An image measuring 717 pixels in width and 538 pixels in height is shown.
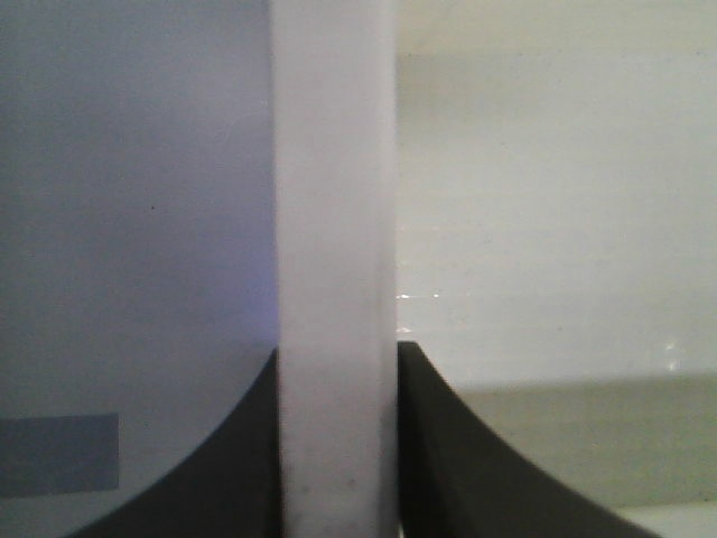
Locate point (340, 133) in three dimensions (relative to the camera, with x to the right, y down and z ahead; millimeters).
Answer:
(-1, -17, 86)

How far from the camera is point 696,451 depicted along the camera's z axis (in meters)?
0.289

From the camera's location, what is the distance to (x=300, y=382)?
3.11 inches

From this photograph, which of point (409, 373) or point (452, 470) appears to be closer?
point (452, 470)

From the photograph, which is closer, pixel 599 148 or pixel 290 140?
pixel 290 140

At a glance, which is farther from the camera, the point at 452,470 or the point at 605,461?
the point at 605,461

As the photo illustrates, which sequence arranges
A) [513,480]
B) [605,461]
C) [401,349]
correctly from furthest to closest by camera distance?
1. [605,461]
2. [401,349]
3. [513,480]

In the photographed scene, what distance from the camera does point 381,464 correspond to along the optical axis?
75mm

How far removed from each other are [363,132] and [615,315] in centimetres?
24.8

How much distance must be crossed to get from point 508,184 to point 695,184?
100mm

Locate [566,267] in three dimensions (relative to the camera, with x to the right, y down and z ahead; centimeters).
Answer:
(11.4, 1.1, 28.7)

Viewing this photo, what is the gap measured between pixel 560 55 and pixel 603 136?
4.7 centimetres

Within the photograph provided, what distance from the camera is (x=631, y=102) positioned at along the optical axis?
289 millimetres

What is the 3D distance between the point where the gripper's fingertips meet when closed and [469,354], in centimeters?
17.6

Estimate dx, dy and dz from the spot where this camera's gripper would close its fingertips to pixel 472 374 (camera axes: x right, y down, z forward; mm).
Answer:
(65, 35, 162)

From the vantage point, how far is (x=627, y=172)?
288mm

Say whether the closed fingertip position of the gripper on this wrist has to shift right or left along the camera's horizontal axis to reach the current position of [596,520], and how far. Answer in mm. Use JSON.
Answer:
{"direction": "right", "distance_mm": 27}

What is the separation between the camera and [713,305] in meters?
0.273

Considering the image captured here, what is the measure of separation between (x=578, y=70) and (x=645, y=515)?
22.6 cm

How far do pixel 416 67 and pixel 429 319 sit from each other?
12.8 cm

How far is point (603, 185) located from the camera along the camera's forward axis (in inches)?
11.33

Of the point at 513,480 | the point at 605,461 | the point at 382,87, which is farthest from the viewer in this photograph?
the point at 605,461

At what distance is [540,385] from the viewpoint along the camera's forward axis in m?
0.284

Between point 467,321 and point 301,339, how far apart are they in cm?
21.1

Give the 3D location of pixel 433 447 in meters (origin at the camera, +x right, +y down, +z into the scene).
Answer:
(0.011, 0.025, 0.069)

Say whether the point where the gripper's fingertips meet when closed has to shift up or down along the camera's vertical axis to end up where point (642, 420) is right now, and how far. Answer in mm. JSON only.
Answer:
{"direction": "down", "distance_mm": 59}

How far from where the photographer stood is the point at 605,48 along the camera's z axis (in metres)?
0.279
